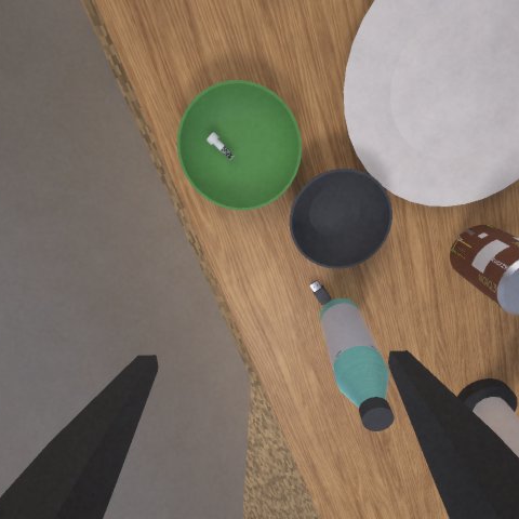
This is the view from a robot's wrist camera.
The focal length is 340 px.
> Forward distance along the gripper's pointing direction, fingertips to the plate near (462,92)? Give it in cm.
29.7 cm along the approach axis.
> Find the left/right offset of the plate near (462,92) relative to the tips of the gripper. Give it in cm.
From here, 21.3 cm to the right.
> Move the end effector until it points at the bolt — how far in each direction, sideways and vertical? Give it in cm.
Shift 5.9 cm to the left and 7.1 cm up.
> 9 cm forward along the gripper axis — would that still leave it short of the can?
Yes
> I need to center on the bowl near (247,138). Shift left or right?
Left, judging by the image.
